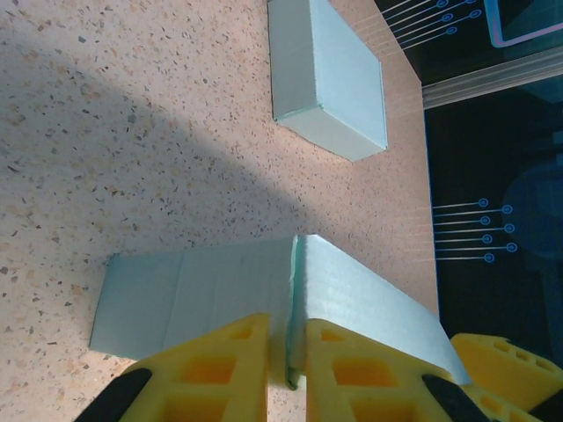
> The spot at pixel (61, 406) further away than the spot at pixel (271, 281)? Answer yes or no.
yes
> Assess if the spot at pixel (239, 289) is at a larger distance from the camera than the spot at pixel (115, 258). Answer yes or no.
no
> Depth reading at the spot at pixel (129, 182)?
17 centimeters
